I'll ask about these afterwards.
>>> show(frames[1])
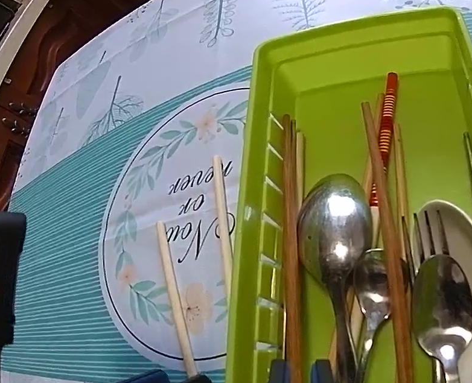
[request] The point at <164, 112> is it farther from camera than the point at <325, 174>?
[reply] Yep
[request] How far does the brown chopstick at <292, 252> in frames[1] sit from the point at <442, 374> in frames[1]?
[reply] 9.3 centimetres
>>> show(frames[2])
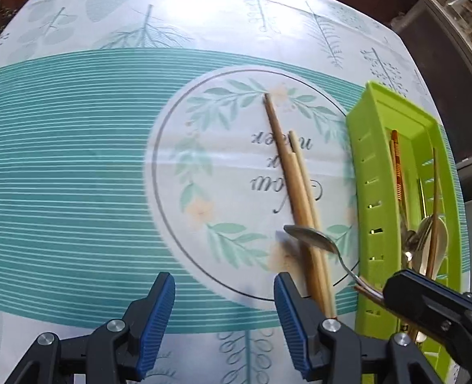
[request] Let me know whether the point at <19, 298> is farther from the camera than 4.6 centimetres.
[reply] Yep
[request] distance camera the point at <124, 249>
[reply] 14.4 centimetres
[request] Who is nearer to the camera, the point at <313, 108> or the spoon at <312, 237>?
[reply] The spoon at <312, 237>
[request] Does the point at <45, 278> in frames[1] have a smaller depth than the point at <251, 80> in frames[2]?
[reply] Nope
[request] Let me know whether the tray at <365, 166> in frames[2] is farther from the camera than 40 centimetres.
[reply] Nope
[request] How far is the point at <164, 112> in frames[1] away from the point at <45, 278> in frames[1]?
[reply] 19.7 centimetres
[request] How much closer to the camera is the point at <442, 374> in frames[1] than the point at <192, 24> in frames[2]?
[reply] 9.4 centimetres
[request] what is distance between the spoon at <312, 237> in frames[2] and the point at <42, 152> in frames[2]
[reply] 20.8 centimetres
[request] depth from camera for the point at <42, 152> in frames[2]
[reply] 14.6 centimetres
